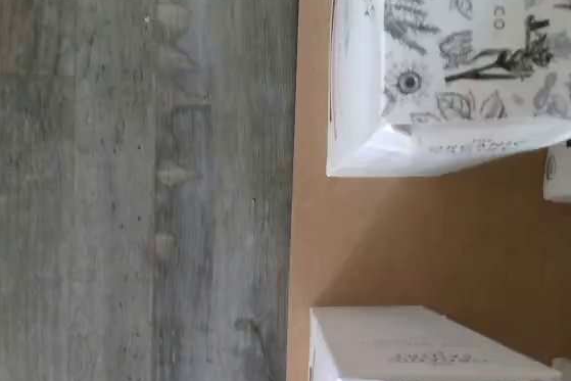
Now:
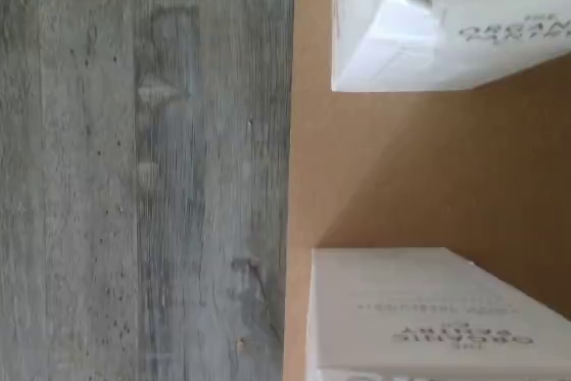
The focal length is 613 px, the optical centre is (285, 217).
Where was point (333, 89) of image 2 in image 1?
[328, 174]
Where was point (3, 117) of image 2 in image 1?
[39, 196]
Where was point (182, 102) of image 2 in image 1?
[195, 183]
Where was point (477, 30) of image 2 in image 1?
[441, 147]
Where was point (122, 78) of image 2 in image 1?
[144, 163]
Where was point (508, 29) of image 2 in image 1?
[461, 147]
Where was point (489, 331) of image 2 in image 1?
[456, 356]
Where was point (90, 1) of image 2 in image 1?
[119, 99]
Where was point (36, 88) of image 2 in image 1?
[69, 171]
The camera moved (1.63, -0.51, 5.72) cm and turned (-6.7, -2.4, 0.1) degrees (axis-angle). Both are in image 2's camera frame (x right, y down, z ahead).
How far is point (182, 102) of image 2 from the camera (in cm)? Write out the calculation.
In image 1: (195, 183)
Lens distortion: small
Without the rotation = (195, 183) rotated by (6.7, 2.4, -0.1) degrees = (220, 111)
Disparity in x = 220 − 182 = 38 px
Pixels from centre = 220 − 285 = -65 px
Depth = (focal length × move right − pixels from centre × move ahead) ÷ disparity = (613 × 1.63 − (-65) × 5.72) ÷ 38 = (999.19 − (-371.8)) ÷ 38 = 1370.99 ÷ 38 = 36.1 cm
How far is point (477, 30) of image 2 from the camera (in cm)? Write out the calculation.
In image 1: (441, 147)
Lens distortion: small
Without the rotation = (441, 147) rotated by (6.7, 2.4, -0.1) degrees = (472, 71)
Disparity in y = 71 − 30 = 41 px
Pixels from centre = 71 − 217 = -146 px
Depth = (focal length × move down − pixels from centre × move ahead) ÷ disparity = (613 × (-0.51) − (-146) × 5.72) ÷ 41 = (-312.63 − (-835.12)) ÷ 41 = 522.49 ÷ 41 = 12.7 cm
